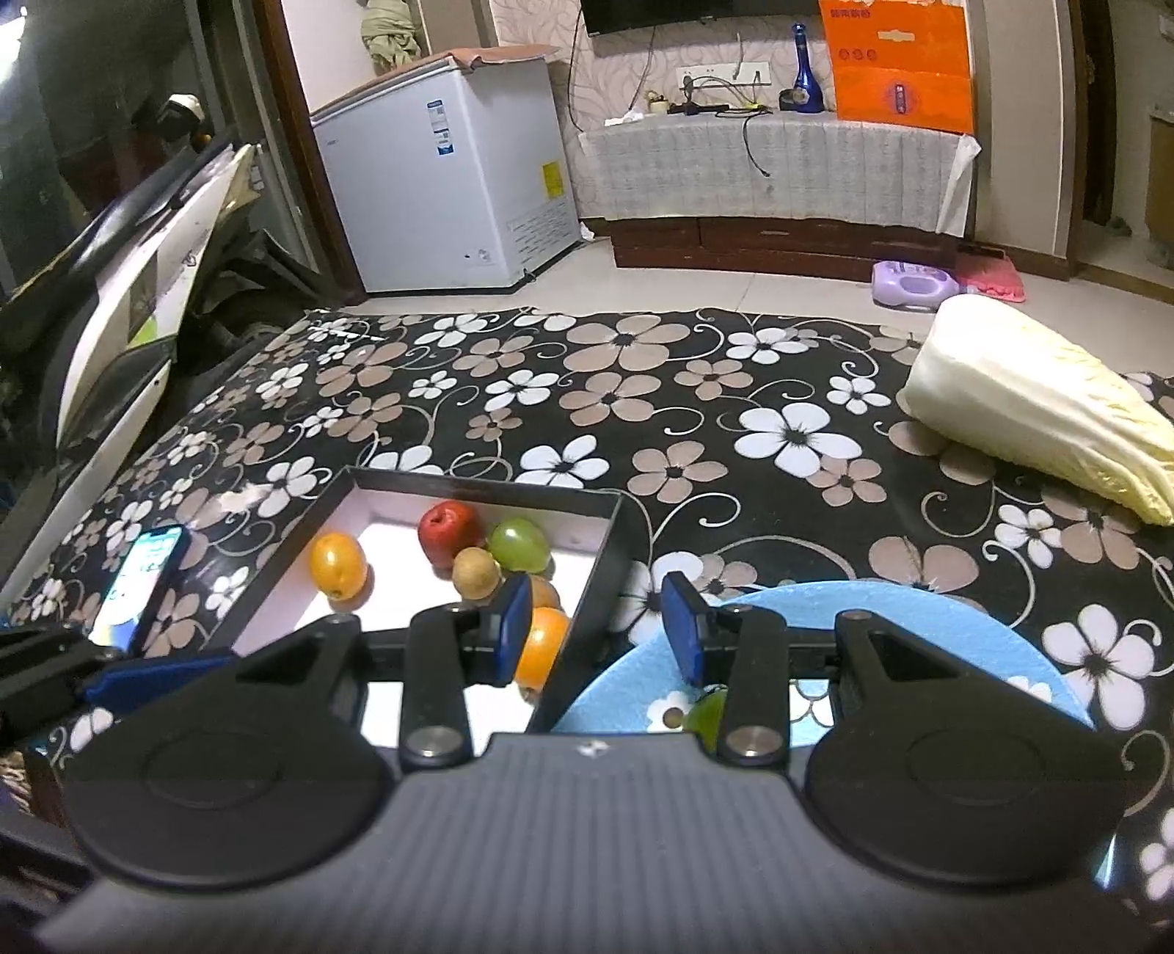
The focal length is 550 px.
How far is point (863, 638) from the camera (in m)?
0.078
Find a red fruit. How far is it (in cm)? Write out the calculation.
Position in the image: (450, 528)
Edge pixels: (428, 510), (464, 548)
Span in pixels = sqrt((464 - 428)^2 + (548 - 510)^2) = 52 px
Real span: about 2.7 cm
Distance from the camera = focal length * real span / span in pixels = 550 * 2.7 / 52 = 28.6 cm
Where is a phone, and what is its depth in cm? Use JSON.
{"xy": [169, 544], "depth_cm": 32.8}
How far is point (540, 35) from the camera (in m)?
1.727
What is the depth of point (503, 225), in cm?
175.0
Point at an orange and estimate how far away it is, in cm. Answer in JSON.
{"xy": [336, 555], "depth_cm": 26.4}
